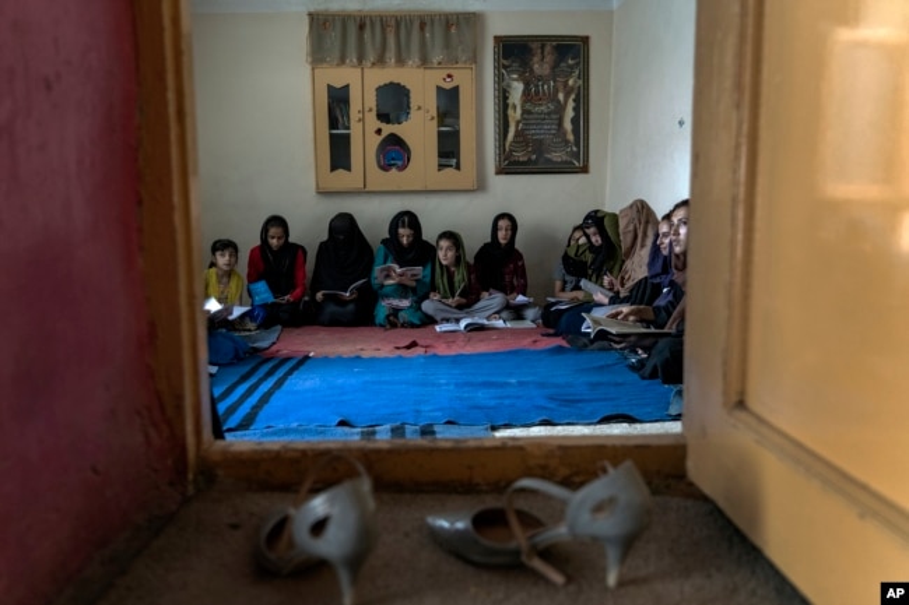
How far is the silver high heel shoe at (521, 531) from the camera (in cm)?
79.2
